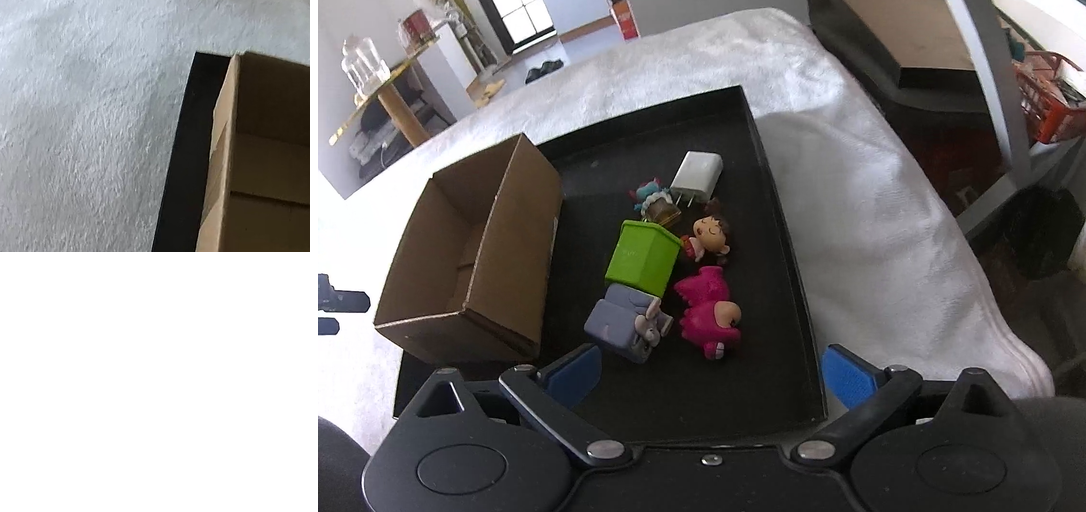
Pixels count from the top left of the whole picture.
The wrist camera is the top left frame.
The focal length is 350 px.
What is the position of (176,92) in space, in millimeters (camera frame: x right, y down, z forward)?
(22, -35, 366)

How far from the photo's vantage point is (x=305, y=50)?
438 mm

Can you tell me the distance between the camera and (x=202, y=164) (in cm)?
28.9

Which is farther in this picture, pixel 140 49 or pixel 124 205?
pixel 140 49

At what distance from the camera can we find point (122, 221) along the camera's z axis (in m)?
0.275

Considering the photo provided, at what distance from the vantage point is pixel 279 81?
10.13 inches

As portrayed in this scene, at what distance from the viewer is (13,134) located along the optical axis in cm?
33.6

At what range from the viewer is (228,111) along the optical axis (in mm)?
222

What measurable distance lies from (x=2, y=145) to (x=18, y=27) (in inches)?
8.77

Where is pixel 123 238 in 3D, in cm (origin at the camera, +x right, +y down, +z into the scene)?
(-2.5, 8.8, 26.6)

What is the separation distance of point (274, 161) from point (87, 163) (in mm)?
164

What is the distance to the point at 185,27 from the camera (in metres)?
0.458

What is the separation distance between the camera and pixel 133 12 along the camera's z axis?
0.486 meters

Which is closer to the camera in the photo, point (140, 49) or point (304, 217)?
point (304, 217)

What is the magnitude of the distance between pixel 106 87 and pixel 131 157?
0.320 ft

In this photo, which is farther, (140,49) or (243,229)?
(140,49)

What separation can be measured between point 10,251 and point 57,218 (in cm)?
5.0
